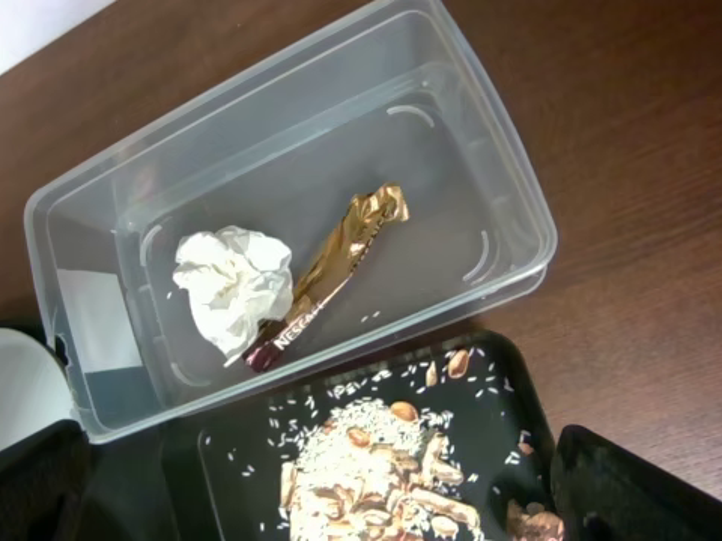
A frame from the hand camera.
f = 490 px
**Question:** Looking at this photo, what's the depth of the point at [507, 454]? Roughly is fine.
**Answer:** Close to 343 millimetres.

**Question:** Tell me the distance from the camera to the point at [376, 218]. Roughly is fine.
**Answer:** 360 millimetres.

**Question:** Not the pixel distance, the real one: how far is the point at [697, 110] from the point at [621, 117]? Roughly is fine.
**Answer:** It comes to 45 millimetres.

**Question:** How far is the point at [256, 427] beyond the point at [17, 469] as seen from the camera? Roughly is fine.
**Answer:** My estimate is 312 millimetres.

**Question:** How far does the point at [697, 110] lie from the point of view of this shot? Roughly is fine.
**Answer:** Around 349 millimetres.

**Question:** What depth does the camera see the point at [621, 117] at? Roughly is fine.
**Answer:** Roughly 358 millimetres.

